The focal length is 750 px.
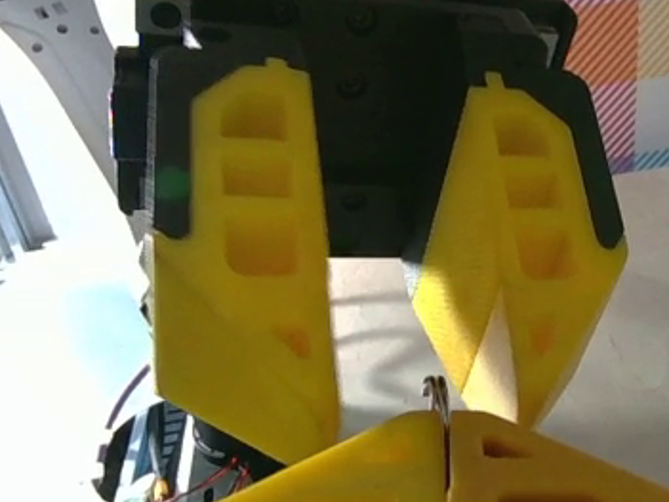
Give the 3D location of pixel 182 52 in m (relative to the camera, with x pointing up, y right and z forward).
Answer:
(0.034, -0.026, 0.128)

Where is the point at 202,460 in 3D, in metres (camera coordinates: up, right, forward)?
(-0.131, -0.081, 0.505)

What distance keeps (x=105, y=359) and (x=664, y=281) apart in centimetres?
44.7

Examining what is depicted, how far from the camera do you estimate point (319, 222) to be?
11.7cm

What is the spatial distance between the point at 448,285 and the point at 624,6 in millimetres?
648

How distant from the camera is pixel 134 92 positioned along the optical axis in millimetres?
156

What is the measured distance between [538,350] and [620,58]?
2.260ft

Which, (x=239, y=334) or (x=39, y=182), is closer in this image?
(x=239, y=334)

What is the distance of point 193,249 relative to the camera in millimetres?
109

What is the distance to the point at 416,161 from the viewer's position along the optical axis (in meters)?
0.17

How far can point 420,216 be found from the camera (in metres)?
0.17

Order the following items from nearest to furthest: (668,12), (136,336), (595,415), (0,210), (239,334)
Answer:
(239,334) < (595,415) < (136,336) < (668,12) < (0,210)

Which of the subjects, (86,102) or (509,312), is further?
(86,102)

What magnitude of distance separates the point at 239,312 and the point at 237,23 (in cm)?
6.3

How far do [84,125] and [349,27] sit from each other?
33.2cm

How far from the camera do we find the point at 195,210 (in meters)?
0.11

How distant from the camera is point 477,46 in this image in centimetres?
14.2

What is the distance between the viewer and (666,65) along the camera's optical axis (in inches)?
28.51

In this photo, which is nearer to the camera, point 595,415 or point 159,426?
point 595,415

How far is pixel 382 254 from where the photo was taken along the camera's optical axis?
18.1cm

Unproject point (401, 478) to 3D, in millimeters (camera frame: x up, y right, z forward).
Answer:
(-22, 7, 77)

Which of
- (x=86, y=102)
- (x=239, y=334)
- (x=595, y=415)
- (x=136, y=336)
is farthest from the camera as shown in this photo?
(x=136, y=336)

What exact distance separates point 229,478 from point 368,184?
0.36m
